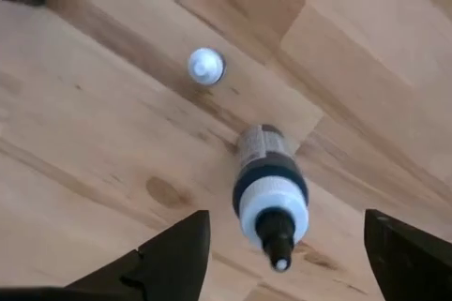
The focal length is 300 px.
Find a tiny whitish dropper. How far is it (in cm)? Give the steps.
Position in the image: (206, 65)
Opposite edges: (201, 84), (210, 49)
Apparent span = √((210 - 201)² + (84 - 49)²) = 36 px
Real span ≈ 1.8 cm
Depth = focal length × real span / apparent span = 300 × 1.8 / 36 = 15.0 cm
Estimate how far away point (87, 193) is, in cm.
21.4
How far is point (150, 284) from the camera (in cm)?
6.1
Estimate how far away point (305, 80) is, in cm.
19.2
